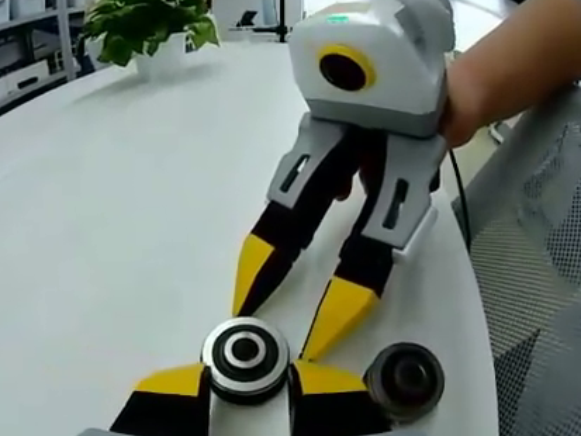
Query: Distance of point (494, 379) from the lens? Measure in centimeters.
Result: 13.2 cm
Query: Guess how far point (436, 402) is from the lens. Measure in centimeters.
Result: 11.1 cm
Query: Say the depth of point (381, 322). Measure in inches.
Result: 6.6 in
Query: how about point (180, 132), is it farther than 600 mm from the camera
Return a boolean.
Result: False
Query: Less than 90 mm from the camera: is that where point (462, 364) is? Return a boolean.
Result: False
